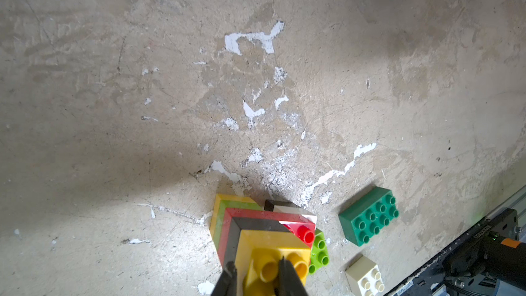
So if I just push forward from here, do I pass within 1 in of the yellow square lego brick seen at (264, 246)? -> yes
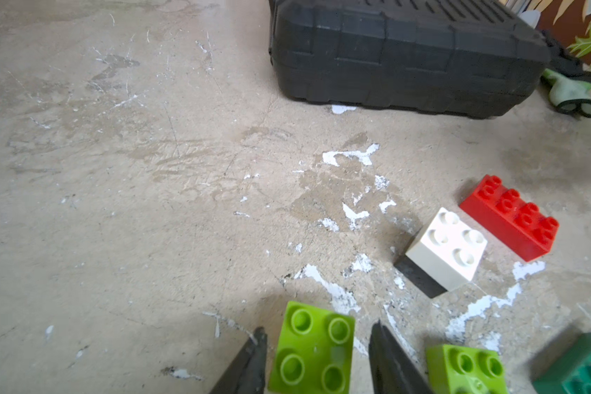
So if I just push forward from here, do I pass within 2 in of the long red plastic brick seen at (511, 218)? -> no
